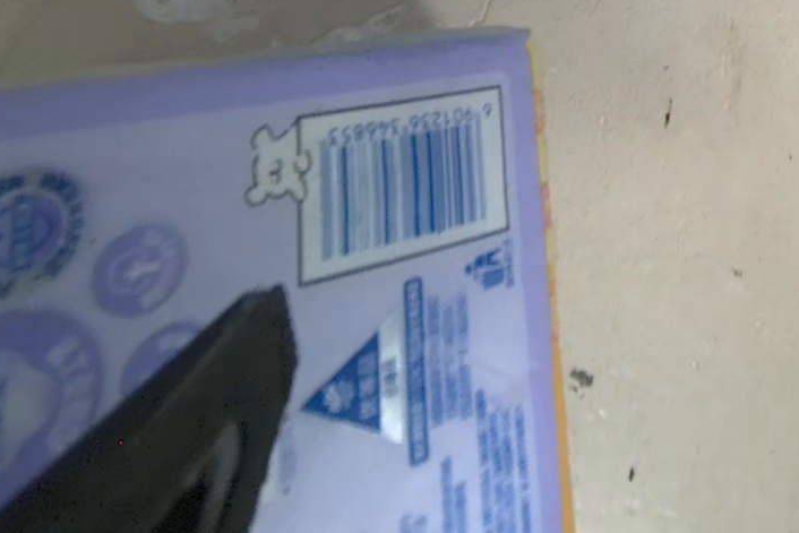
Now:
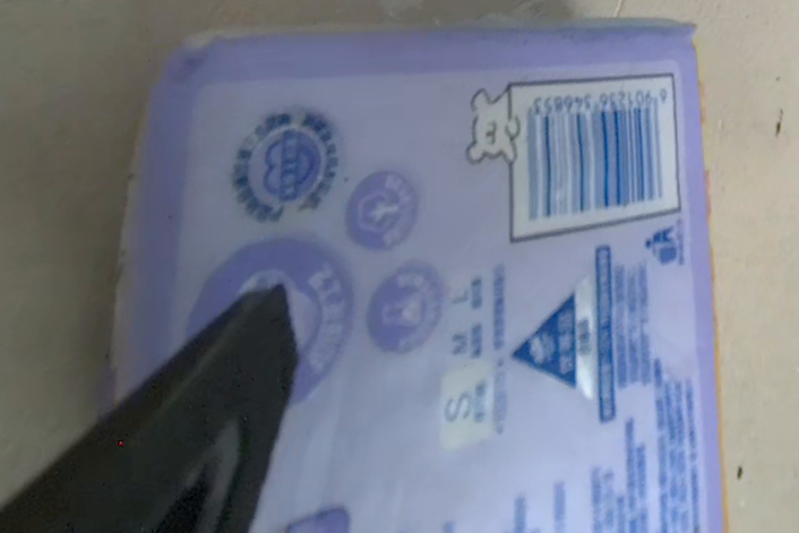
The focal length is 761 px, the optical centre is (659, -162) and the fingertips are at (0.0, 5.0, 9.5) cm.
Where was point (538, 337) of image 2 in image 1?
[333, 385]
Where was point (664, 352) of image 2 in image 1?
[489, 381]
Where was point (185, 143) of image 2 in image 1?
out of view
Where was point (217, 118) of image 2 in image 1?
out of view
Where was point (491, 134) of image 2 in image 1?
[276, 172]
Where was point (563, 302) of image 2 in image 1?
[364, 344]
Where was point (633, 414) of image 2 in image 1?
[450, 452]
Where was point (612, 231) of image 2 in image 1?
[425, 261]
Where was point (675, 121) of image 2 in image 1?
[502, 135]
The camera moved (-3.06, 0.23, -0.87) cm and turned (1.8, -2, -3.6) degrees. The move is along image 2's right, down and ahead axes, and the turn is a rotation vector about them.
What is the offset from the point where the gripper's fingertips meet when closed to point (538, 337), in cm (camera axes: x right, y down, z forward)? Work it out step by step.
Match in image 1: (333, 385)
Lens distortion: small
Without the rotation = (333, 385) rotated by (-1.8, 2, 3.6) degrees = (322, 392)
Parallax in x = 322 - 538 = -216 px
Pixels from centre = 322 - 659 = -337 px
Depth = (focal length * move right - pixels from centre * move ahead) / parallax = (761 * (-3.06) - (-337) * (-0.87)) / (-216) = (-2328.66 - 293.19) / (-216) = -2621.85 / (-216) = 12.1 cm
Right of the camera ≈ -1.9 cm
Down from the camera ≈ 7.5 cm
From the fingertips = (right, down, depth) - fingertips = (-1.9, 7.5, 12.1) - (0.0, 5.0, 9.5) = (-1.9, 2.5, 2.6) cm
Would the fingertips close on that exact spot? no
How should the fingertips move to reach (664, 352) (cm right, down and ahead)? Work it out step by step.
Match in image 1: (489, 381)
Lens distortion: small
Without the rotation = (489, 381) rotated by (-1.8, 2, 3.6) degrees = (478, 402)
Parallax in x = 478 - 664 = -186 px
Pixels from centre = 478 - 659 = -181 px
Depth = (focal length * move right - pixels from centre * move ahead) / parallax = (761 * (-3.06) - (-181) * (-0.87)) / (-186) = (-2328.66 - 157.47) / (-186) = -2486.13 / (-186) = 13.4 cm
Right of the camera ≈ 0.1 cm
Down from the camera ≈ 8.5 cm
From the fingertips = (right, down, depth) - fingertips = (0.1, 8.5, 13.4) - (0.0, 5.0, 9.5) = (0.1, 3.5, 3.9) cm
Would the fingertips close on that exact spot? no
